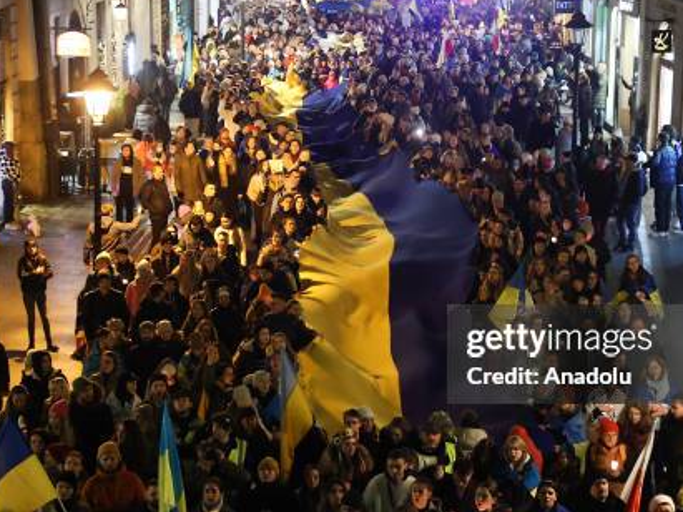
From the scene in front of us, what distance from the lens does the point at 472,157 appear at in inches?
1106

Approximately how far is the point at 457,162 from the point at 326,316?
750cm

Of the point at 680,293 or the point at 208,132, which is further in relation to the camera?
the point at 208,132

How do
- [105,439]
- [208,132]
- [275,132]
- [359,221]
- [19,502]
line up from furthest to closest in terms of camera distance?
[208,132] > [275,132] > [359,221] > [105,439] > [19,502]

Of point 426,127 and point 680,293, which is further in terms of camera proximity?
point 426,127

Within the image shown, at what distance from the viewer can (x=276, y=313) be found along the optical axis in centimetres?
1653

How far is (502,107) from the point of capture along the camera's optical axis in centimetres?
3380

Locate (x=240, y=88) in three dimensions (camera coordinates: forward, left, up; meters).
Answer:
(37.24, 2.14, 3.52)

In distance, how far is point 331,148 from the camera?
31.2 meters

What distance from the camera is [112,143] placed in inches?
1285

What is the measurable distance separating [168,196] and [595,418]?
11394 millimetres

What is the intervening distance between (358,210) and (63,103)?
12548 millimetres

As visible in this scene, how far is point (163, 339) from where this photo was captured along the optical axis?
15504 mm

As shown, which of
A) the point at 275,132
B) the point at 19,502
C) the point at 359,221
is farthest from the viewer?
the point at 275,132

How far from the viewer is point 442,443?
13296mm

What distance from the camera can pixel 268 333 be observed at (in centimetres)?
1532

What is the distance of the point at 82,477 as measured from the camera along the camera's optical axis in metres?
12.4

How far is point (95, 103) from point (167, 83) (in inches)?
898

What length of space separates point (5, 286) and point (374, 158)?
6626 millimetres

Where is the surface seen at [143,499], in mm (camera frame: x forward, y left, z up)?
(11979, 1337, -1646)

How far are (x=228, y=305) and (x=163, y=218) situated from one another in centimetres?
777

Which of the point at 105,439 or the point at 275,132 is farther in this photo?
the point at 275,132

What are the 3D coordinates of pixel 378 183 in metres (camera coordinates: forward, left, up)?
(25.79, -0.53, 1.05)
